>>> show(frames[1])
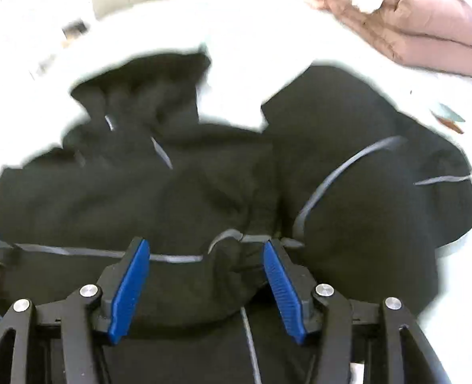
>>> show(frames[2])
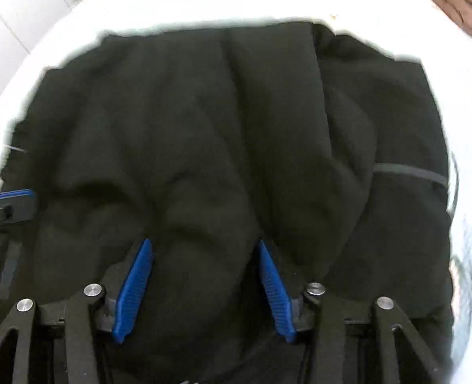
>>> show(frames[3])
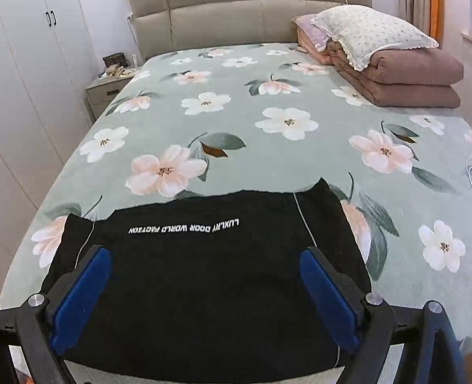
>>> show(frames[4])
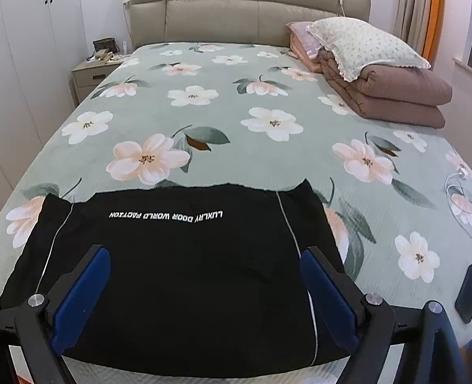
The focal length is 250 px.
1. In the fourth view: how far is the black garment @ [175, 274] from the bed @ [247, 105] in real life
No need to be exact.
Approximately 686 millimeters
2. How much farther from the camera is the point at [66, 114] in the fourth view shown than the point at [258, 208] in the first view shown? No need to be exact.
1317 millimeters
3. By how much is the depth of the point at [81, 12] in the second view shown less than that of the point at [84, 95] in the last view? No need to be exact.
1159 millimeters
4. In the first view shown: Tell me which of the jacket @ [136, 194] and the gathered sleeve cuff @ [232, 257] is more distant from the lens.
The jacket
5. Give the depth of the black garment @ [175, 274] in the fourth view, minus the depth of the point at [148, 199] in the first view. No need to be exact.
84 millimeters
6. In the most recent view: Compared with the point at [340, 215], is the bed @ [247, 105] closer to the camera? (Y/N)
N
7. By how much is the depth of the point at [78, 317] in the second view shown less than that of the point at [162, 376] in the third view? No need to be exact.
211 millimeters
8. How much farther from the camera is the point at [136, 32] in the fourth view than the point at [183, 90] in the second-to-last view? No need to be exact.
439 millimeters
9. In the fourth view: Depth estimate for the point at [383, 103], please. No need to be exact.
Approximately 853 millimeters
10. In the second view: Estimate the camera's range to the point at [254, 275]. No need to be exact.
Approximately 121 millimeters
